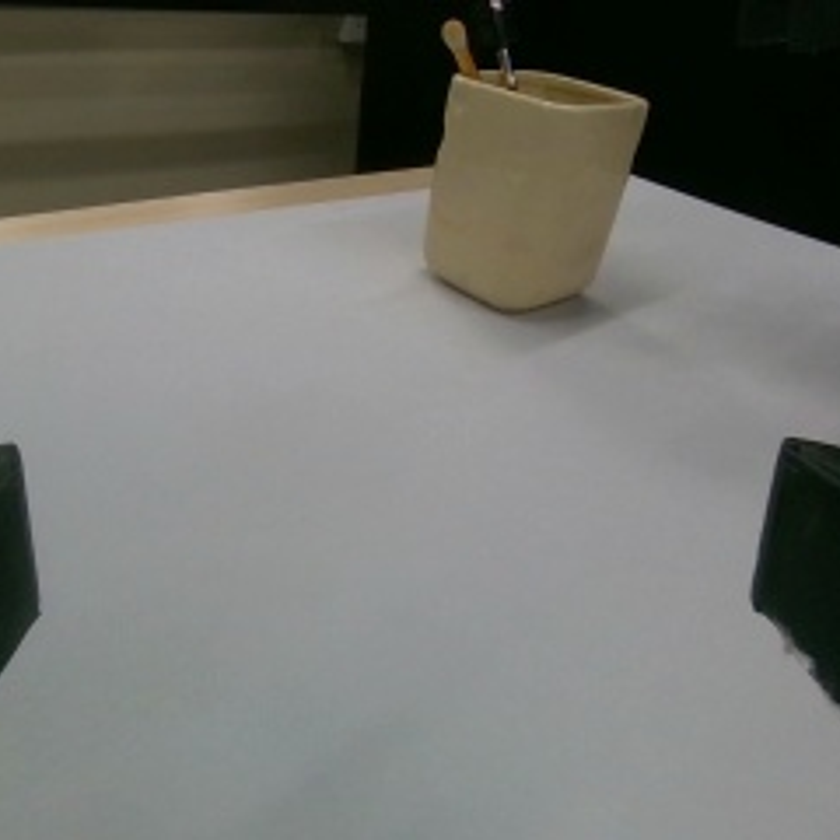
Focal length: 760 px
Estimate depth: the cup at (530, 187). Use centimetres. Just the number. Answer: 37.3
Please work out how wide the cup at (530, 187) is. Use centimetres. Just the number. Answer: 9.8
